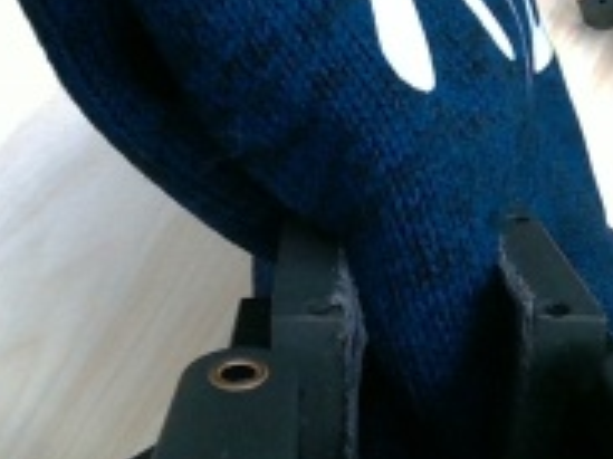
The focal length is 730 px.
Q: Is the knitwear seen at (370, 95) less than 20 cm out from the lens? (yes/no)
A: yes
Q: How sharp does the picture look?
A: Somewhat blurry and low-resolution
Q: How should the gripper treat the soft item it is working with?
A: Hold it firmly enough that it doesn't slip, and lift slowly so the knit doesn't snag or stretch.
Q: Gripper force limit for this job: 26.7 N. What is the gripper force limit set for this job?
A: The gripper force limit is 26.7 N.
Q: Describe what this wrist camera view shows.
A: A dark blue knitted fabric item with white markings fills much of the view, above and between two dark gripper fingers. Beneath it is a pale surface that looks like light wood. A small piece of another dark object shows in the top right corner.
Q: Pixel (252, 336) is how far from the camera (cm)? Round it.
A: approx. 9 cm
